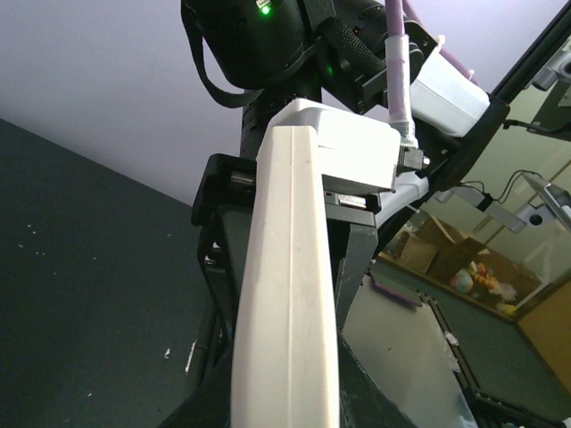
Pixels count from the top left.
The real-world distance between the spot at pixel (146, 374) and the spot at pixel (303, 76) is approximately 36.8 centimetres.
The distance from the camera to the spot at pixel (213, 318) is 52.0 centimetres.
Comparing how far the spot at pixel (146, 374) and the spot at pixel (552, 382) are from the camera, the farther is the spot at pixel (552, 382).
